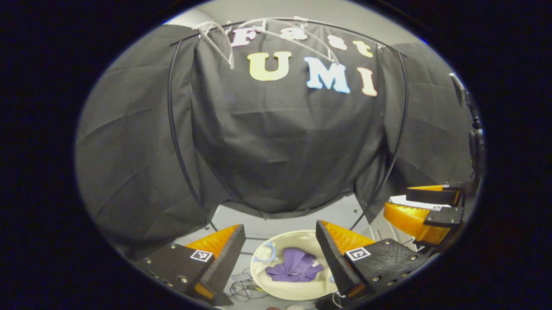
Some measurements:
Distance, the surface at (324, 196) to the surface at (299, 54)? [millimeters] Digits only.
1392
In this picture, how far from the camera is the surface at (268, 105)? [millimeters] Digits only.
833
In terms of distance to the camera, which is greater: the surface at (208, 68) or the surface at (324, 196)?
surface at (324, 196)
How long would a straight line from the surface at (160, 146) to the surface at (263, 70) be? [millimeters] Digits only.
957
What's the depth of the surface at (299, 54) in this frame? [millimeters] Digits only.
703
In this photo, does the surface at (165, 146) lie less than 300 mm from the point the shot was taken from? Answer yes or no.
No.
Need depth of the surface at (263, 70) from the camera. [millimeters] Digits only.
788
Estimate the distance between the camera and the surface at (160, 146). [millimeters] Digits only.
733
